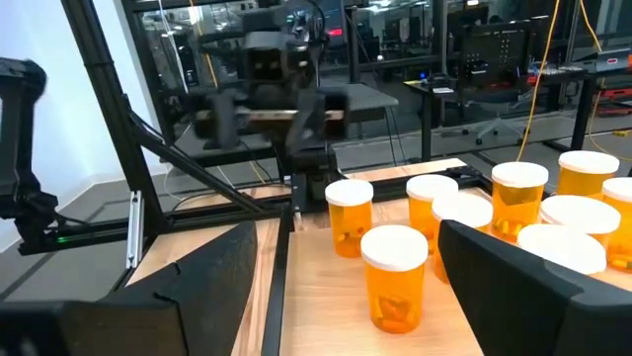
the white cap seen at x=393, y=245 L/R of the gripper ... right
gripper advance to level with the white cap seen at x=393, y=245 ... 3.7 inches
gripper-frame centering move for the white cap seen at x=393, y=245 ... right: 1.5 inches, then down: 2.6 inches
